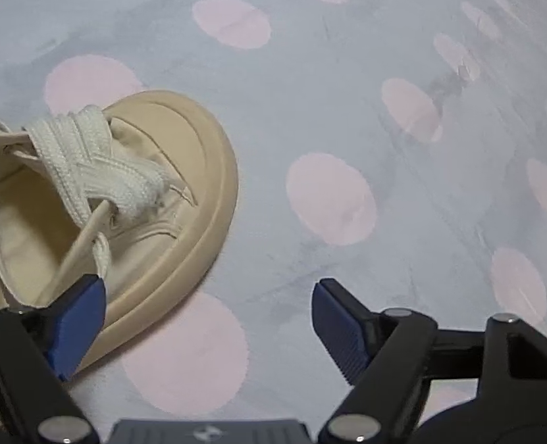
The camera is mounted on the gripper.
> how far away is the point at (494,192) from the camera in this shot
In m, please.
roughly 0.426 m
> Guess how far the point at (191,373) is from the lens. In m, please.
roughly 0.258 m
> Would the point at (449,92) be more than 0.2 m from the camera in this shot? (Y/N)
Y
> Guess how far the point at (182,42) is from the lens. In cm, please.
roughly 37.5 cm
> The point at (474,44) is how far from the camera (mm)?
roughly 568 mm
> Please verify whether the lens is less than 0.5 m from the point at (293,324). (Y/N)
Y
